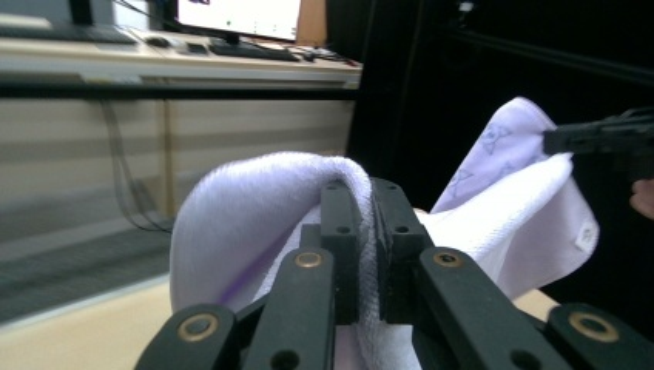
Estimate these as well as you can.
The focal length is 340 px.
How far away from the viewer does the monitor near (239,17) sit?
Close to 5.0 ft.
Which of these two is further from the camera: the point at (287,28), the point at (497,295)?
That's the point at (287,28).
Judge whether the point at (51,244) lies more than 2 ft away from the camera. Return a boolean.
True
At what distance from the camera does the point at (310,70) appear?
Around 4.5 ft.
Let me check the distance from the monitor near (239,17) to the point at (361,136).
It's about 2.5 ft.
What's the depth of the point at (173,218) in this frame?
Estimated at 5.0 ft.
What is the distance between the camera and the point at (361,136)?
Roughly 5.0 ft from the viewpoint.
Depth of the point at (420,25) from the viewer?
Somewhere near 4.1 ft.
